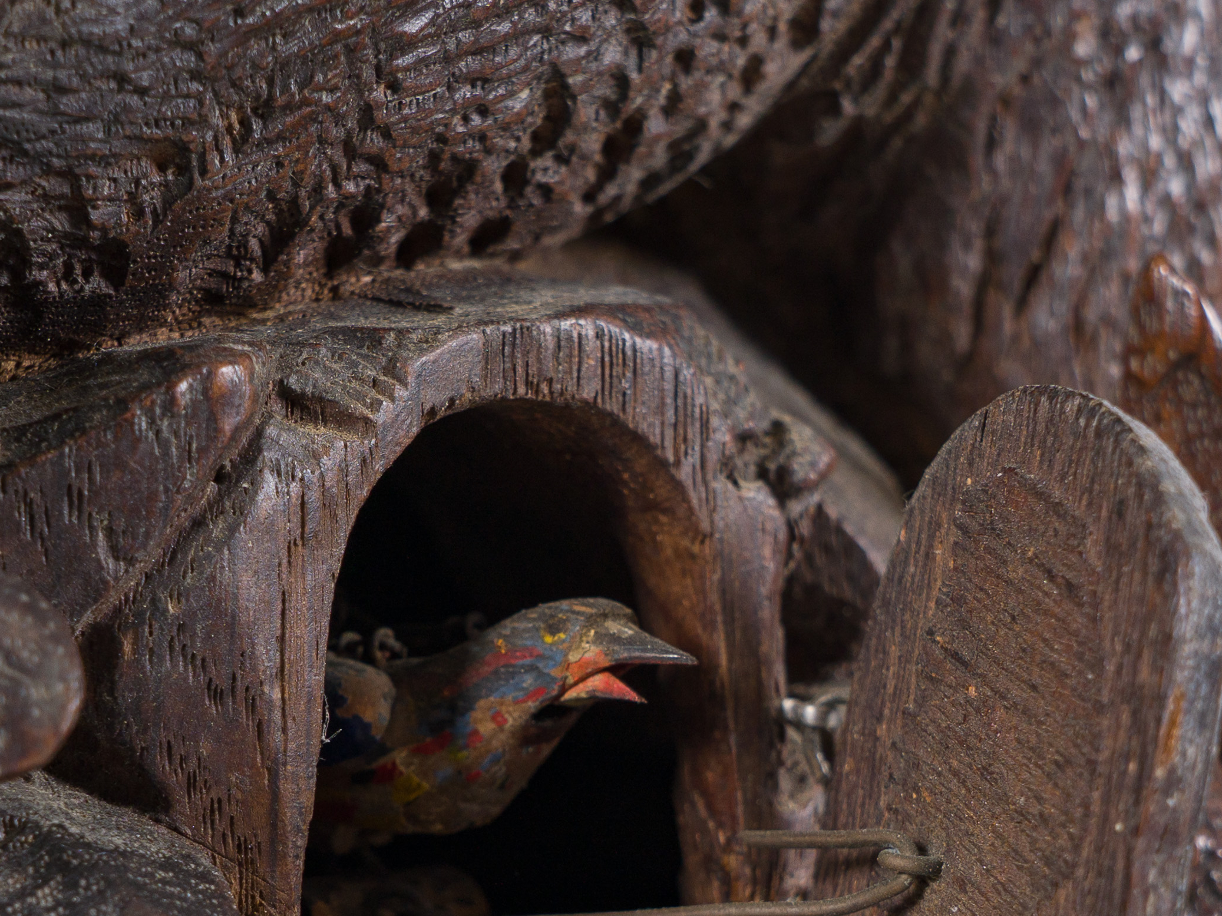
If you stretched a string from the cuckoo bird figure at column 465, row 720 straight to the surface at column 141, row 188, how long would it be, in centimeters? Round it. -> 5 centimeters.
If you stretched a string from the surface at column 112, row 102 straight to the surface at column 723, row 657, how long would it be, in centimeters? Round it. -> 7 centimeters.
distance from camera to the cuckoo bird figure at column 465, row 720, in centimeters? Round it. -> 20 centimeters.
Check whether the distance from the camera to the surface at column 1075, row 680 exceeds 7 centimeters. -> Yes.
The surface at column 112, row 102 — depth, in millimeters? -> 173 millimeters.
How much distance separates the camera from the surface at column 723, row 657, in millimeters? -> 208 millimeters.
